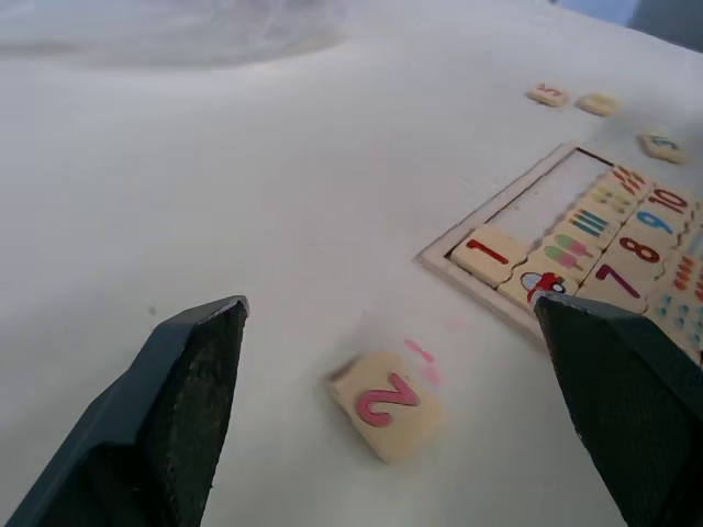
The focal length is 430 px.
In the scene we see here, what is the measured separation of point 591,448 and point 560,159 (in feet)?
0.87

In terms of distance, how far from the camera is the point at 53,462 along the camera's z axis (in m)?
0.05

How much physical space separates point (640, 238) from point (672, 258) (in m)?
0.02

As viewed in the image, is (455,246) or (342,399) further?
(455,246)

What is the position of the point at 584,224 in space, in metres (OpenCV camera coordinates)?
(0.132, -0.022, 0.243)

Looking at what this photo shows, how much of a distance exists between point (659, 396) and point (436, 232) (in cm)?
16.6

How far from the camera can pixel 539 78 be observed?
41.9 centimetres

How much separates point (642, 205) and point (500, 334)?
0.16m

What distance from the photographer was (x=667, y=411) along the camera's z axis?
0.06 metres

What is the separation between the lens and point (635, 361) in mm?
68

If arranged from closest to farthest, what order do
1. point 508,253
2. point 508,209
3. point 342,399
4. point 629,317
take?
point 629,317, point 342,399, point 508,253, point 508,209

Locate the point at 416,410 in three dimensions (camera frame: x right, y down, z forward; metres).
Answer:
(0.023, 0.052, 0.152)

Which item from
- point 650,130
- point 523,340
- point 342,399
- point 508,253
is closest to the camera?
point 342,399

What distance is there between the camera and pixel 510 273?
0.20 m

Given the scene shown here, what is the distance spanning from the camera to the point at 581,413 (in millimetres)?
85

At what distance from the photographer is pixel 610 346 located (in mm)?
75

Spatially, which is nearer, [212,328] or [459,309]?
[212,328]

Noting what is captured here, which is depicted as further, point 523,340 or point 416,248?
point 416,248

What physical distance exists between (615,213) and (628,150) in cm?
11.3

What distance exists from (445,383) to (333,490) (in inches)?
2.25

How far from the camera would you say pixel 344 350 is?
6.52 inches

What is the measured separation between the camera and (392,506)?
0.421 feet

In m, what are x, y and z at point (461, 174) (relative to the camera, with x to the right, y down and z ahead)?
(0.069, -0.055, 0.270)
